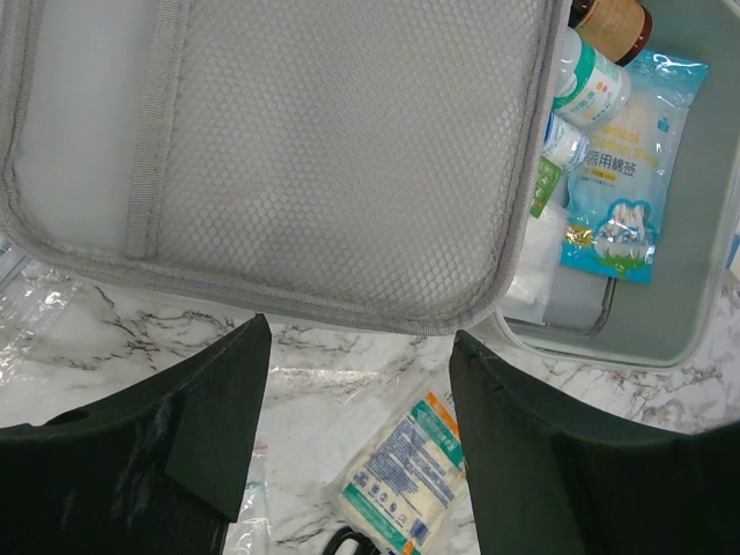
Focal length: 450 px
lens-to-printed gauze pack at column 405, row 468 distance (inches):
12.0
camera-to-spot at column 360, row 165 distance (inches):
7.5
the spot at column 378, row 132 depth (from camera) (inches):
7.5
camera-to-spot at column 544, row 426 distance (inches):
2.8
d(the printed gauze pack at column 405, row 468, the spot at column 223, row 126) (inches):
9.4
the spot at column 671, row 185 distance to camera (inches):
14.2
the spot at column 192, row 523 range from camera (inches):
3.6
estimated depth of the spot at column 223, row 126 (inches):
7.2
